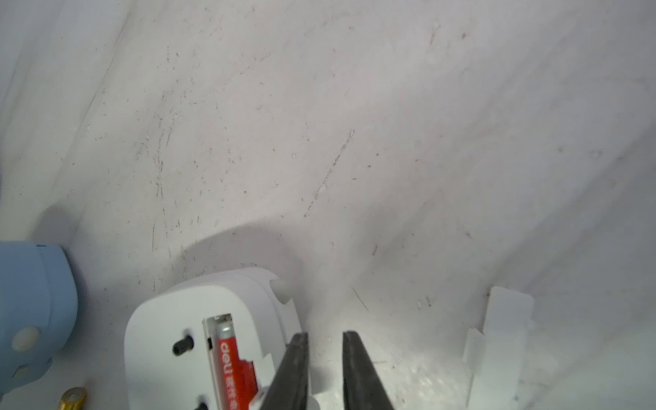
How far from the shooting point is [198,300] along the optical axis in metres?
0.119

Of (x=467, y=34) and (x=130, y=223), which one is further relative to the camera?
(x=130, y=223)

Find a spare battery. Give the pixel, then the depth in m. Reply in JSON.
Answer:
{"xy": [69, 406], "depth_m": 0.184}

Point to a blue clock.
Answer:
[19, 313]

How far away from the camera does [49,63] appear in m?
0.232

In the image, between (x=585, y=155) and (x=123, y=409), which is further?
(x=123, y=409)

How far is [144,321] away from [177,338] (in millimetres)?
23

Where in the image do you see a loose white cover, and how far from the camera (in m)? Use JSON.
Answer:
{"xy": [502, 352], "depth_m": 0.115}

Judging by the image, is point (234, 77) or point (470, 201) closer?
point (470, 201)

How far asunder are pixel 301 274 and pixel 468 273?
0.087 meters

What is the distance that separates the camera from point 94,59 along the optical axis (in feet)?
0.695

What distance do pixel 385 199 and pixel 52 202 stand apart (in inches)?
11.58

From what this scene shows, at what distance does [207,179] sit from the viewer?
0.169m

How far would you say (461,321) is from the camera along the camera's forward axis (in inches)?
4.74

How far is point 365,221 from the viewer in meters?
0.136

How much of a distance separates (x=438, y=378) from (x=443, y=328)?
23mm

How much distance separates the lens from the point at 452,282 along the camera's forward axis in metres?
0.122

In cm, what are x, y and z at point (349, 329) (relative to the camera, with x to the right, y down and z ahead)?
(1.2, 6.3, 13.6)

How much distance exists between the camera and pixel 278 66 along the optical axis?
0.515 ft

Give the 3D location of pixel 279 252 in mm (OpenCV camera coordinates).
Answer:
(-30, 27, 150)
